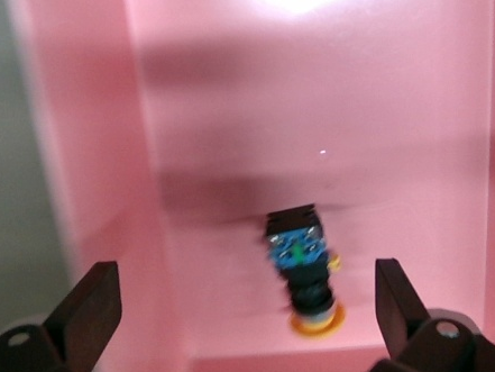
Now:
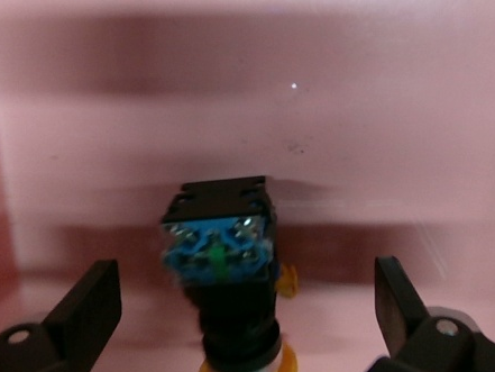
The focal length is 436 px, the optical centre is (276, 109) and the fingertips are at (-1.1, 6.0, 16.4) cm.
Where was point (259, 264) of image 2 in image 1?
[320, 252]
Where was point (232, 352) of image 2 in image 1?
[309, 303]
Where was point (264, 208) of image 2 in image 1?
[318, 221]
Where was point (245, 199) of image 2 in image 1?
[307, 218]
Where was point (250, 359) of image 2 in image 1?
[318, 306]
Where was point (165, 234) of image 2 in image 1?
[268, 241]
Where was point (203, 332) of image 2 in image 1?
[291, 293]
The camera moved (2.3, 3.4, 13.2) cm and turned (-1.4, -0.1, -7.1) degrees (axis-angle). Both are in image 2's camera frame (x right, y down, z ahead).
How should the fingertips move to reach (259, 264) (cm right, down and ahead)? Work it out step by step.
Match in image 1: (320, 252)
Lens distortion: small
Without the rotation = (320, 252) rotated by (1.4, 0.1, 7.1) degrees = (303, 245)
Disparity in x = 303 − 259 = 44 px
Pixels from centre = 303 − 276 = 27 px
Depth = (focal length × move right − pixels from centre × move ahead) / disparity = (436 × 2.3 − 27 × 13.2) / 44 = (1002.8 − 356.4) / 44 = 646.4 / 44 = 14.7 cm
Right of the camera = (x − centre x) × depth / focal length = (259 − 276) × 14.7 / 436 = -0.6 cm
Down from the camera = (y − centre y) × depth / focal length = (264 − 109) × 14.7 / 436 = 5.2 cm
Offset = (right, down, depth) − fingertips = (-0.6, 5.2, 14.7) − (-1.1, 6.0, 16.4) = (0.5, -0.8, -1.7) cm
Between the fingers? yes
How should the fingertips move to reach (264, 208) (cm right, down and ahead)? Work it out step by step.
Match in image 1: (318, 221)
Lens distortion: small
Without the rotation = (318, 221) rotated by (1.4, 0.1, 7.1) degrees = (305, 214)
Disparity in x = 305 − 264 = 41 px
Pixels from centre = 305 − 276 = 29 px
Depth = (focal length × move right − pixels from centre × move ahead) / disparity = (436 × 2.3 − 29 × 13.2) / 41 = (1002.8 − 382.8) / 41 = 620 / 41 = 15.1 cm
Right of the camera = (x − centre x) × depth / focal length = (264 − 276) × 15.1 / 436 = -0.4 cm
Down from the camera = (y − centre y) × depth / focal length = (208 − 109) × 15.1 / 436 = 3.4 cm
Offset = (right, down, depth) − fingertips = (-0.4, 3.4, 15.1) − (-1.1, 6.0, 16.4) = (0.7, -2.6, -1.3) cm
Between the fingers? no
